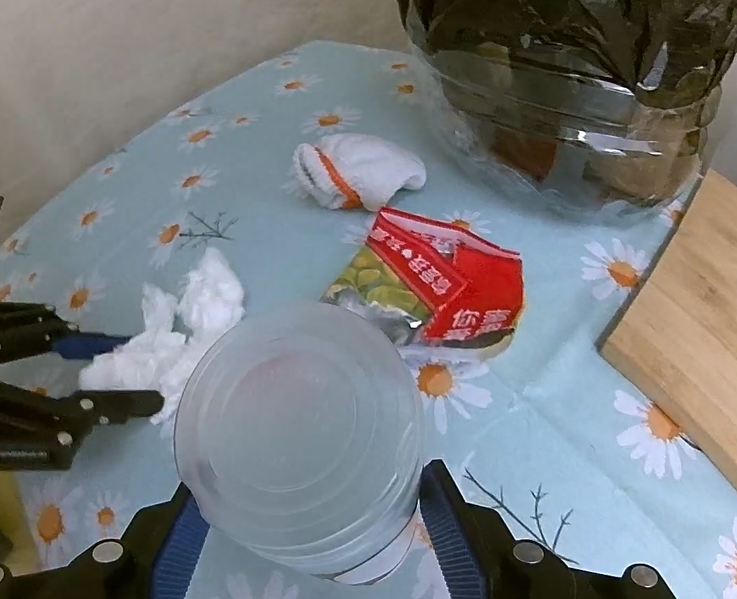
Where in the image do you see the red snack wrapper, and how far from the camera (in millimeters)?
(452, 284), 235 mm
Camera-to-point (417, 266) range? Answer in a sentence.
I'd estimate 247 mm.
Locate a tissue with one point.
(203, 305)
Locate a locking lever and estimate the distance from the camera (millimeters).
This photo doesn't show any locking lever.
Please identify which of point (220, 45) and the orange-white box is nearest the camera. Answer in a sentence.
I can't see the orange-white box here.
